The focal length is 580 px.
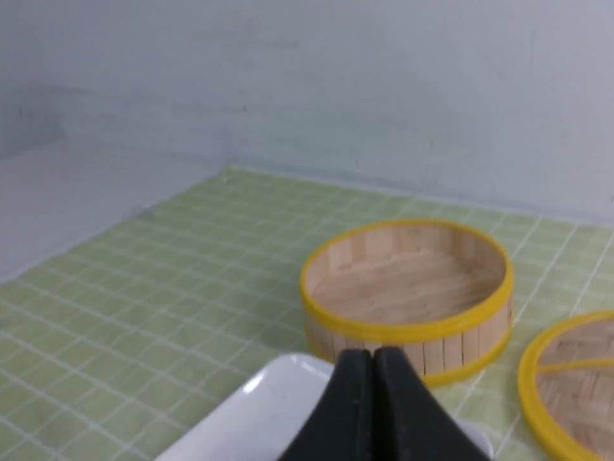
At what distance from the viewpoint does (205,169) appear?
4.047 feet

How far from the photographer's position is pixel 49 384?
0.64 meters

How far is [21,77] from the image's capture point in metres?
1.60

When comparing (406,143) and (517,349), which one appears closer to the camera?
(517,349)

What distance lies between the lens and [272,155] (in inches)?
44.02

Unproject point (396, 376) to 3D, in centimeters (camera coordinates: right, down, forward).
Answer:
(1.5, 2.5, 9.9)

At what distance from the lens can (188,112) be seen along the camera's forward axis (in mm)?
1223

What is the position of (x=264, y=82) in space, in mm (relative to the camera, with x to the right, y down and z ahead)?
(-75, -265, 1052)

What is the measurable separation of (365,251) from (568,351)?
265 millimetres

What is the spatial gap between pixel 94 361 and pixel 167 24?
72.1cm

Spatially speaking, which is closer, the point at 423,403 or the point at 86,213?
the point at 423,403

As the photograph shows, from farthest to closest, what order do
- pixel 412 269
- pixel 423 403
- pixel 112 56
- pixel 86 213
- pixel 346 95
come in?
pixel 112 56
pixel 86 213
pixel 346 95
pixel 412 269
pixel 423 403

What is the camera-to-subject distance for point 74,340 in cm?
71.6

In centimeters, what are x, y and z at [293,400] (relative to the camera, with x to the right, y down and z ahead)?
(-1.3, 15.6, 53.4)

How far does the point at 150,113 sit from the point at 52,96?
15.57 inches

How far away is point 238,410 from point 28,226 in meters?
0.73

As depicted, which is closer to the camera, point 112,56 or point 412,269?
point 412,269

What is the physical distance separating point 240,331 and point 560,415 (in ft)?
1.17

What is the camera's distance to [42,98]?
62.11 inches

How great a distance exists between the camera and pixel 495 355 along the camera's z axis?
0.55 meters

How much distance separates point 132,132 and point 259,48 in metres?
0.49

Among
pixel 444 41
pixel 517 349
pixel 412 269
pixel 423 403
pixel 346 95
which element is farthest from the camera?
pixel 346 95

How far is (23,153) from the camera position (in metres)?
1.60
